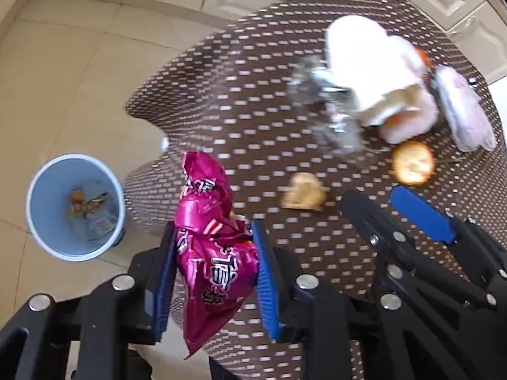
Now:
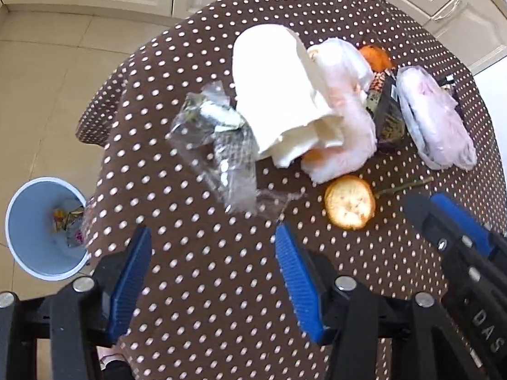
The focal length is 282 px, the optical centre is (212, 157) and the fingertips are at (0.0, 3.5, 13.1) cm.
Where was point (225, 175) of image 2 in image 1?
[341, 126]
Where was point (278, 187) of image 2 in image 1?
[368, 143]
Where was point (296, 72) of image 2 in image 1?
[386, 52]
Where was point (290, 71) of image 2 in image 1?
[381, 51]
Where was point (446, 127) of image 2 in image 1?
[474, 115]
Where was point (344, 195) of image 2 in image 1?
[407, 158]
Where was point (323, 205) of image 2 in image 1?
[390, 166]
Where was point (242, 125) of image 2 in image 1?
[346, 88]
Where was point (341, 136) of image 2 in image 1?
[418, 104]
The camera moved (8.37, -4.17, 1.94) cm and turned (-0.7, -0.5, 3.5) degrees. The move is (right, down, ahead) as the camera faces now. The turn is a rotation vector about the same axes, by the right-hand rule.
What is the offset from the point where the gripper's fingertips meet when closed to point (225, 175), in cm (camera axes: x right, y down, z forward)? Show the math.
Same point in image 1: (341, 126)
Lens distortion: too large to triangulate
Depth ≈ 17.7 cm
Right of the camera = (x - centre x) · depth / focal length = (225 - 212) · 17.7 / 282 = 0.8 cm
Down from the camera = (y - centre y) · depth / focal length = (175 - 157) · 17.7 / 282 = 1.1 cm
From the fingertips = (right, down, depth) - fingertips = (0.8, 1.1, 17.7) - (0.0, 3.5, 13.1) = (0.8, -2.4, 4.6) cm
Would the fingertips close on that exact spot? no
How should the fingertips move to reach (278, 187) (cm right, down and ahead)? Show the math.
Same point in image 1: (368, 143)
Lens distortion: too large to triangulate
Depth ≈ 20.1 cm
Right of the camera = (x - centre x) · depth / focal length = (278 - 212) · 20.1 / 282 = 4.7 cm
Down from the camera = (y - centre y) · depth / focal length = (187 - 157) · 20.1 / 282 = 2.1 cm
From the fingertips = (right, down, depth) - fingertips = (4.7, 2.1, 20.1) - (0.0, 3.5, 13.1) = (4.7, -1.4, 7.0) cm
Would the fingertips close on that exact spot? no
